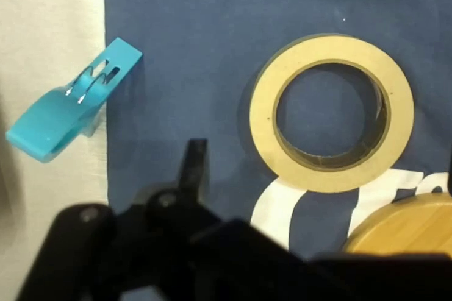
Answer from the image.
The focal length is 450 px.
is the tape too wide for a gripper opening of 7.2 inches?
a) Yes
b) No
b
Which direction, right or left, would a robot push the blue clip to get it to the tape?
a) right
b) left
a
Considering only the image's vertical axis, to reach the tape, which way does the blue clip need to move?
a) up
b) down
b
